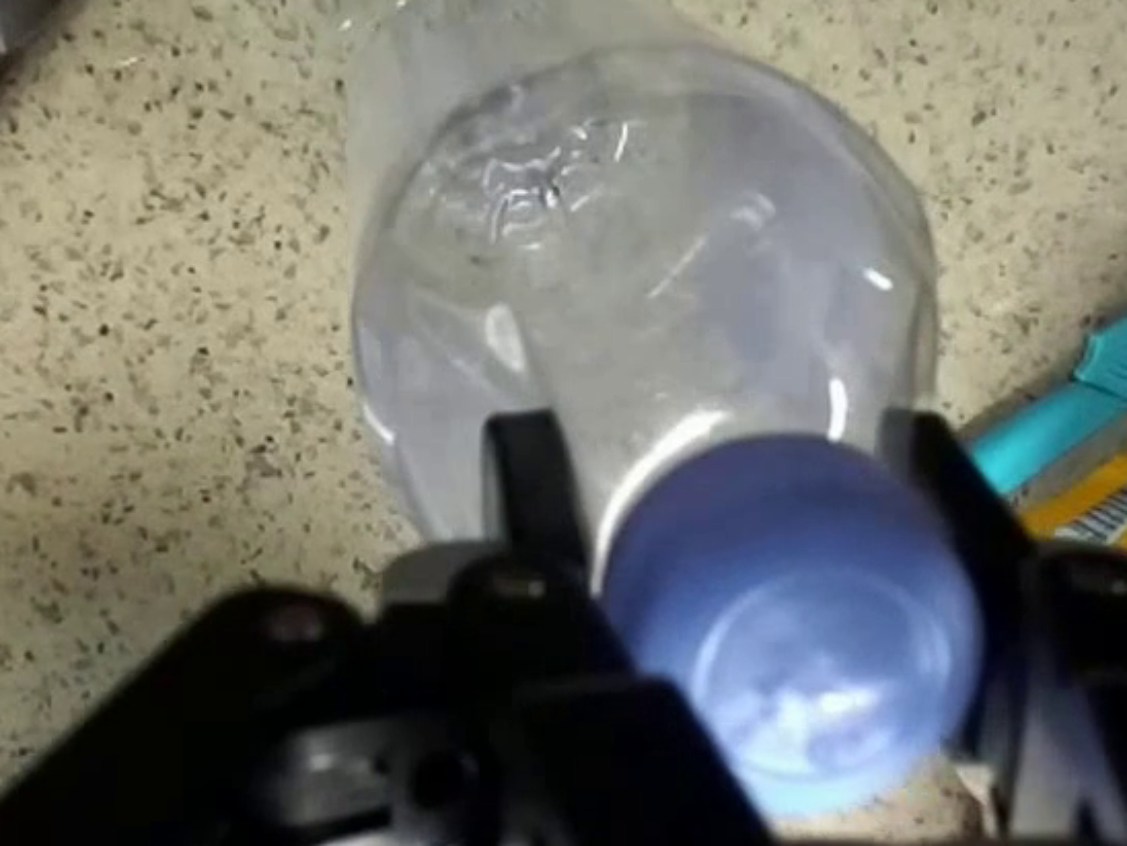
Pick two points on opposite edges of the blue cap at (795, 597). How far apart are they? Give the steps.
True span ≈ 3.5 cm
Opposite edges: (683, 464), (932, 758)
Span in pixels = √((932 − 683)² + (758 − 464)²) = 385 px
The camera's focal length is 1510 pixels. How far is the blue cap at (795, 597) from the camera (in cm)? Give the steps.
Distance = focal length × true span / span in pixels = 1510 × 3.5 / 385 = 13.7 cm
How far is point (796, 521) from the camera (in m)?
0.138
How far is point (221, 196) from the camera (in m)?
0.399
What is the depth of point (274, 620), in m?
0.123
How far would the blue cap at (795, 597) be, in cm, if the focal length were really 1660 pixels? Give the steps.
Distance = focal length × true span / span in pixels = 1660 × 3.5 / 385 = 15.1 cm
